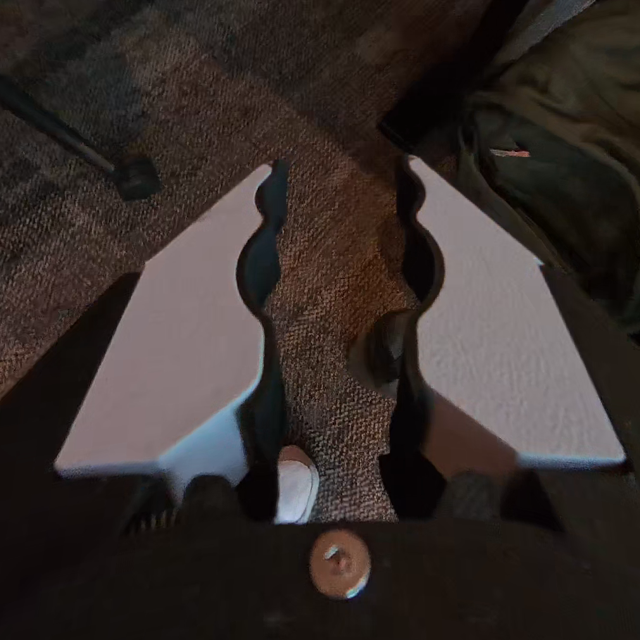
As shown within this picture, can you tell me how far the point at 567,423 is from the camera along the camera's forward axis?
0.070 m

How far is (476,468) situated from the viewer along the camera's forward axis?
7.2cm

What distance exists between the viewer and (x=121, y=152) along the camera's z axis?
76.7 cm

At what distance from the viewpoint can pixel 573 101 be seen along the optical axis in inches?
12.60

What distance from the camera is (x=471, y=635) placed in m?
0.052

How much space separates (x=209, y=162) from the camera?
0.777 meters

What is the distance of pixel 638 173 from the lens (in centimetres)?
30.0

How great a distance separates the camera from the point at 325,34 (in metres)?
0.817

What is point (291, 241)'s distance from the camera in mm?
775
